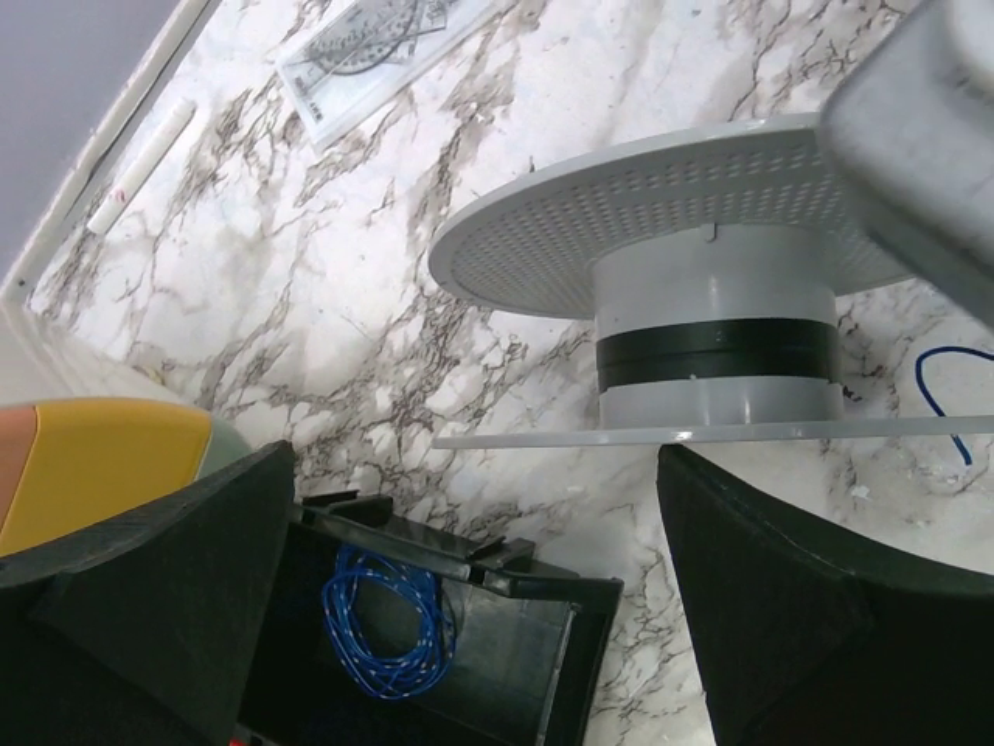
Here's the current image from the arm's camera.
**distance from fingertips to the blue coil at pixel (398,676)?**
Around 24.0 centimeters to the blue coil at pixel (398,676).

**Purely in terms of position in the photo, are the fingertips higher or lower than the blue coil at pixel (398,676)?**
The fingertips are higher in the photo.

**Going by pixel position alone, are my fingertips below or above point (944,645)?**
The fingertips appear above point (944,645) in the camera image.

